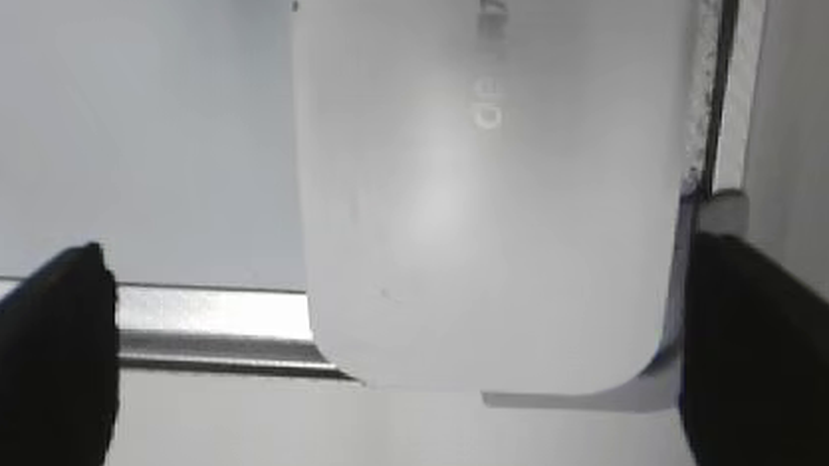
Question: How far forward of the tool tip is the eraser located at (490,18), along the tool axis?
Answer: 5.6 cm

Question: Please state the horizontal and vertical adjustment that aligns the gripper's axis with the eraser located at (490,18).
Answer: 1.7 cm to the right, then 1.8 cm up

